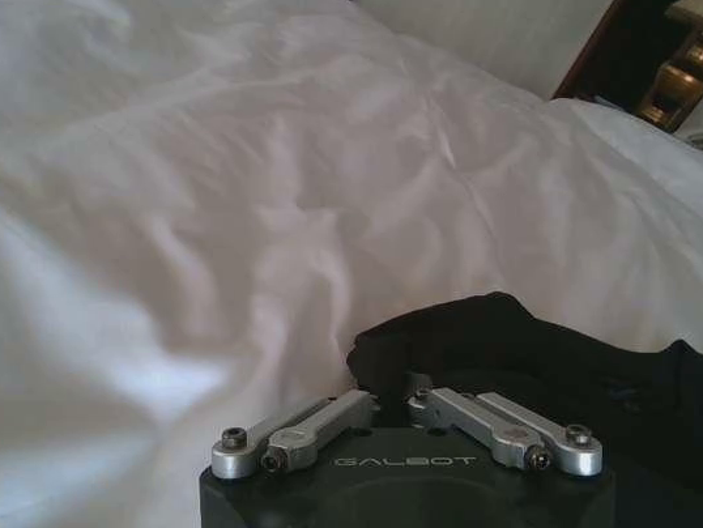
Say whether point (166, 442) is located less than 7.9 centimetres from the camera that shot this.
no
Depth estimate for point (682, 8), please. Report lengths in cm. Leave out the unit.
200.3
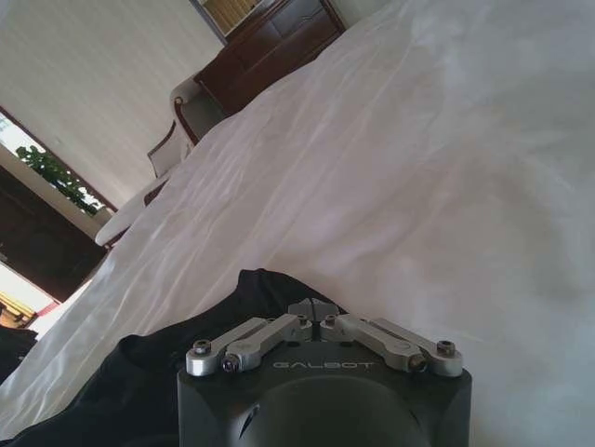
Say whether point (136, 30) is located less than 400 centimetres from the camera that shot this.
yes
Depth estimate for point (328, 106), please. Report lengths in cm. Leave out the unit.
65.8
